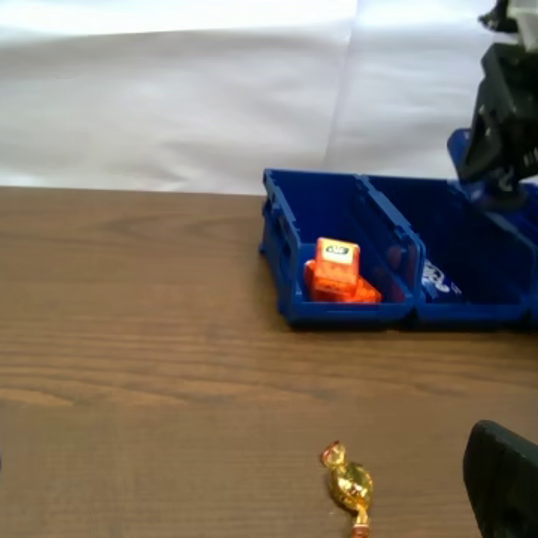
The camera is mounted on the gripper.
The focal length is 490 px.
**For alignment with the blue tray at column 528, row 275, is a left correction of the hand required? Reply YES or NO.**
NO

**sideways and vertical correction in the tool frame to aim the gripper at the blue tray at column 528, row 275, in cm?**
22.9 to the right / 10.3 down

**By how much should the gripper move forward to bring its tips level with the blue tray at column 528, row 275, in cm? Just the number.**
28.9

